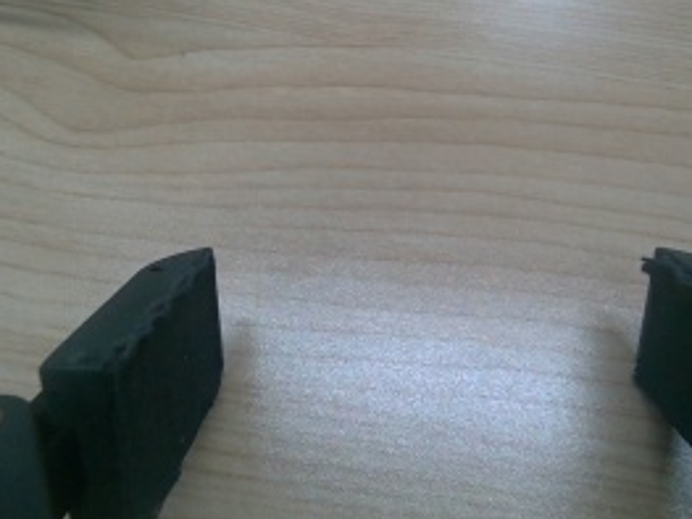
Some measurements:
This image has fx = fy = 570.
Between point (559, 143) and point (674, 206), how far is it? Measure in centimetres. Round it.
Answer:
3 centimetres
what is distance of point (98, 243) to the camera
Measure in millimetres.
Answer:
122 millimetres
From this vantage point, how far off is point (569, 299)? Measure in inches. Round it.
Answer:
4 inches
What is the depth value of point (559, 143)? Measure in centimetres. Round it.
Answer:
13 centimetres
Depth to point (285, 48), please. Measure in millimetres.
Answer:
147 millimetres
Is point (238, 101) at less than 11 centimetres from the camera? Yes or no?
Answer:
no
